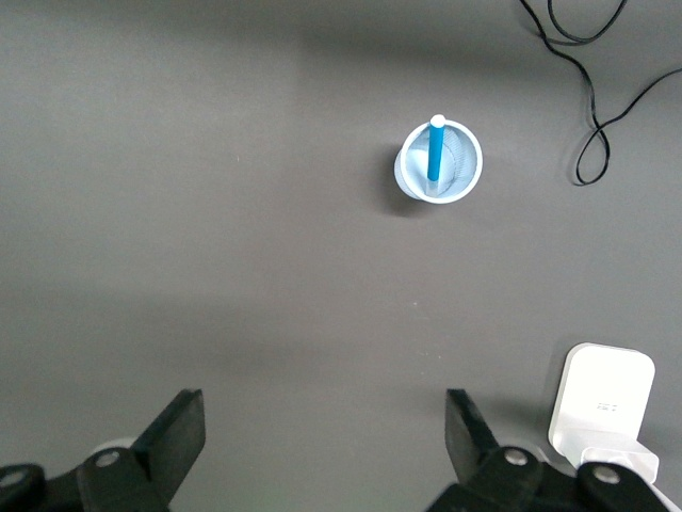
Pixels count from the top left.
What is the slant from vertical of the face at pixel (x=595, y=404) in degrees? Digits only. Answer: 89
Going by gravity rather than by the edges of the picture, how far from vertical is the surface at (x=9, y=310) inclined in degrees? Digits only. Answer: 90
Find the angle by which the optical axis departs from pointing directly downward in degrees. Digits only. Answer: 8
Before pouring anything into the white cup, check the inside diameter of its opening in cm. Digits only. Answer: 8.2
